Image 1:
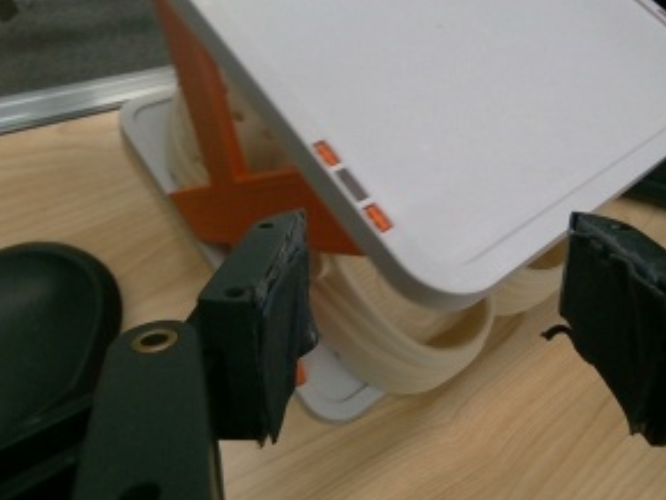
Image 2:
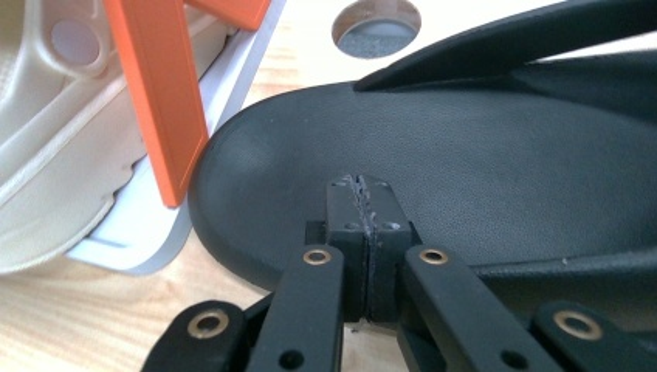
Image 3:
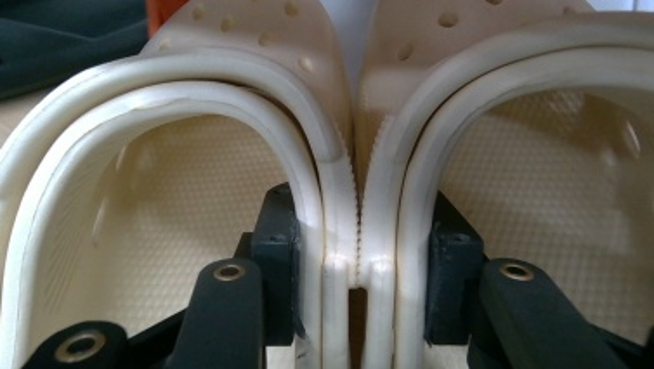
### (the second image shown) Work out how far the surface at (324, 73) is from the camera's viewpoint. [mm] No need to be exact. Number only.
182

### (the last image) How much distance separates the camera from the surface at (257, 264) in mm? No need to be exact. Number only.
73

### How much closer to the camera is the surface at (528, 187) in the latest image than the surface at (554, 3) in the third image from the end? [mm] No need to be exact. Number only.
96

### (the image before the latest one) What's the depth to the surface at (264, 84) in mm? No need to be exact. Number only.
187

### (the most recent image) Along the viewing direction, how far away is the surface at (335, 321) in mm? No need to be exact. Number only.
79

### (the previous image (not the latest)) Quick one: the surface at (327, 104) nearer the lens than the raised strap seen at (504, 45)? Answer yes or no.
no

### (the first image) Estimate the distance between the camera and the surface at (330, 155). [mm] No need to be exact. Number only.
156

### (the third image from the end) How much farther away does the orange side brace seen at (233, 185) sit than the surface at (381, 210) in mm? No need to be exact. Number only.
72

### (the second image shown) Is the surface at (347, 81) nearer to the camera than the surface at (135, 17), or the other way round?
surface at (135, 17)

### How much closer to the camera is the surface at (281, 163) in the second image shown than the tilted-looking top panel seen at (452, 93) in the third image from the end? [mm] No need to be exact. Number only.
38

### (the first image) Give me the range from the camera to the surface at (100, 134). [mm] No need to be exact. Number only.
352

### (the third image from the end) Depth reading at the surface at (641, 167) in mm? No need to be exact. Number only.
188

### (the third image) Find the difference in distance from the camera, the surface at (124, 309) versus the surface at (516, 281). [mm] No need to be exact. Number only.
70

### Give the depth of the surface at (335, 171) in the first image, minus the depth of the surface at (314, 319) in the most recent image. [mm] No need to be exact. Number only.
74

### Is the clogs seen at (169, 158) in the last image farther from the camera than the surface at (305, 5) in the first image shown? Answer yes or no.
no

